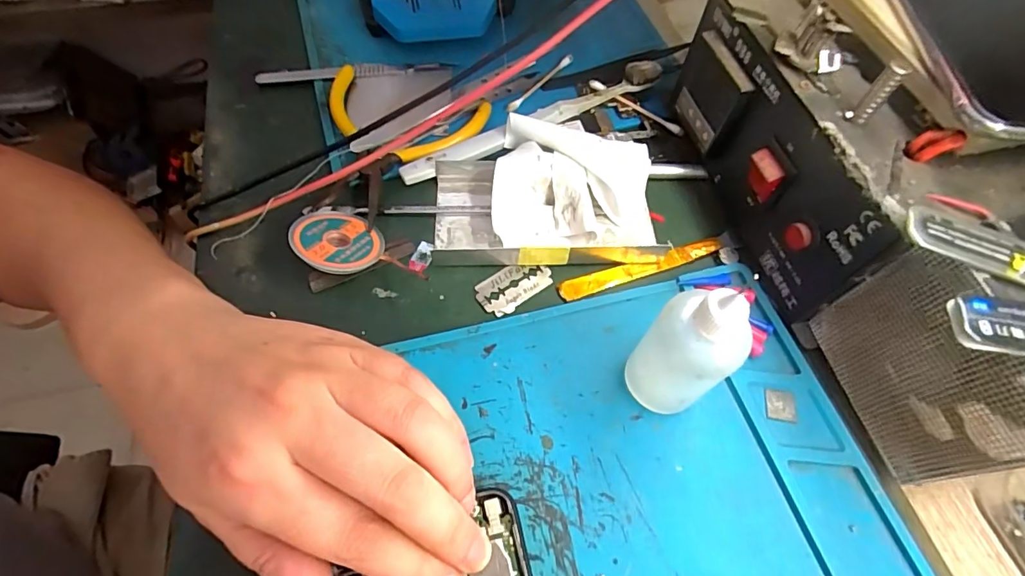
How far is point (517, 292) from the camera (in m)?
0.258
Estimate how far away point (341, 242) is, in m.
0.253
